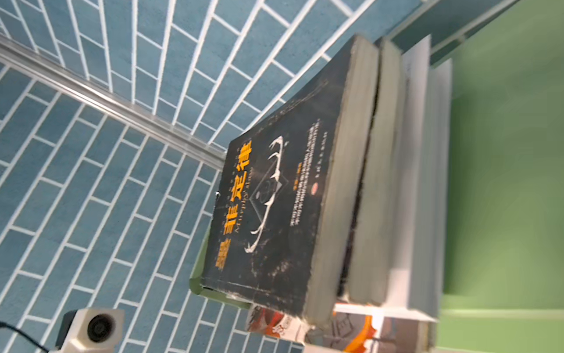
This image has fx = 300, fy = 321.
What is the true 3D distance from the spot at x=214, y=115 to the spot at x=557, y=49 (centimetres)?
about 52.7 cm
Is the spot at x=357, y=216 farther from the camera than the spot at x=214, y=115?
no
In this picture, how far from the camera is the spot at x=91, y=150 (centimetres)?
about 66.0 cm
